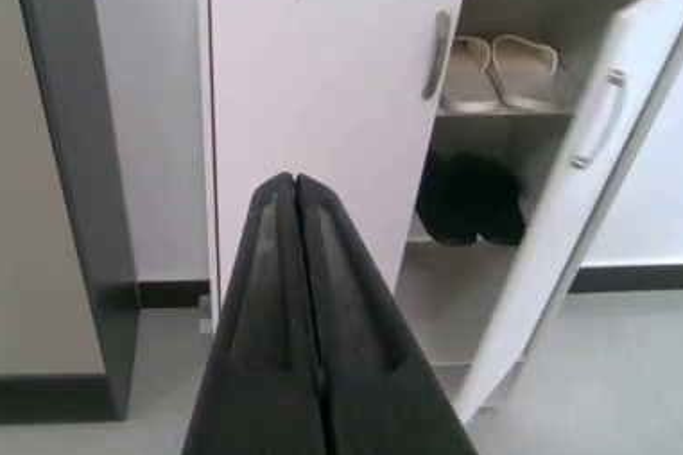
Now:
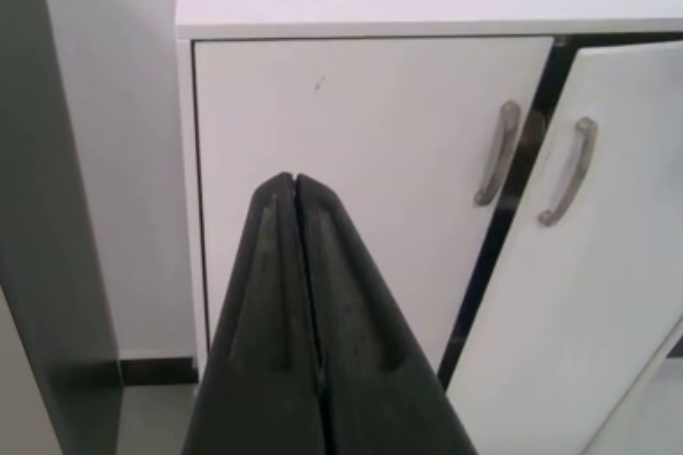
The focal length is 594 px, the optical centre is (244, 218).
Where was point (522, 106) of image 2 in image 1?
[451, 16]
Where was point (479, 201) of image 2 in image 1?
[425, 95]
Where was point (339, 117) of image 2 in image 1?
[316, 22]
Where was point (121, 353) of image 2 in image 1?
[139, 275]
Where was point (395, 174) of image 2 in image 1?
[359, 71]
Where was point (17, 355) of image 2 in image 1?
[65, 231]
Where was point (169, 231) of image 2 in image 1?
[183, 159]
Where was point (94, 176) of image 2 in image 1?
[121, 107]
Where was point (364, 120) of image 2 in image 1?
[335, 26]
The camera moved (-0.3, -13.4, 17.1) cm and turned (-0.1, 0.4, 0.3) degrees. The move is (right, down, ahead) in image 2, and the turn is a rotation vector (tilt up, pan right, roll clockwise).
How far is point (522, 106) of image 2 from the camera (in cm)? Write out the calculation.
In image 1: (451, 16)
Lens distortion: small
With the camera's turn undone = (451, 16) rotated by (0.1, -0.4, -0.3) degrees = (445, 14)
Parallax in y = 14 - 106 = -92 px
Pixels from centre = 14 - 218 = -204 px
Depth = (focal length * move down - pixels from centre * move ahead) / parallax = (594 * (-13.4) - (-204) * 17.1) / (-92) = (-7959.6 - (-3488.4)) / (-92) = -4471.2 / (-92) = 48.6 cm
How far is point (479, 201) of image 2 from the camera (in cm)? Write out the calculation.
In image 1: (425, 95)
Lens distortion: small
With the camera's turn undone = (425, 95) rotated by (0.1, -0.4, -0.3) degrees = (420, 93)
Parallax in y = 93 - 201 = -108 px
Pixels from centre = 93 - 218 = -125 px
Depth = (focal length * move down - pixels from centre * move ahead) / parallax = (594 * (-13.4) - (-125) * 17.1) / (-108) = (-7959.6 - (-2137.5)) / (-108) = -5822.1 / (-108) = 53.9 cm
